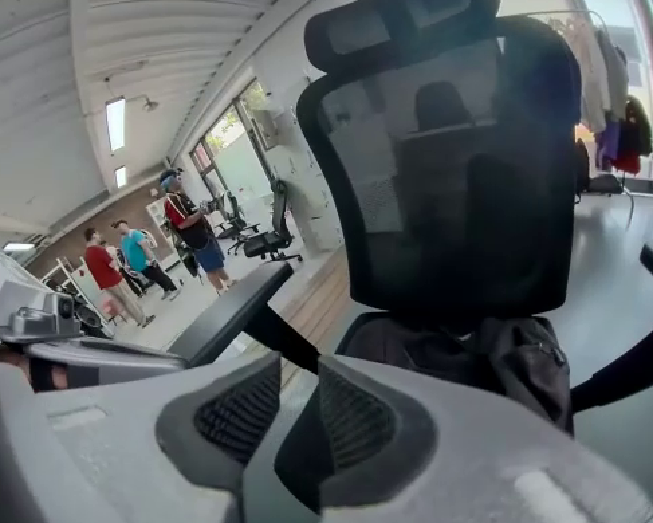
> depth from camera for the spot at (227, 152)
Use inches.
approx. 136.3 inches
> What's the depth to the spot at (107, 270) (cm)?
approx. 204.2 centimeters
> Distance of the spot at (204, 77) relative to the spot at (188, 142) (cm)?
approx. 216.5 centimeters
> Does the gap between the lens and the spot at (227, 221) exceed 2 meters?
yes
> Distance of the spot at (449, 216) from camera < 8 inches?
no
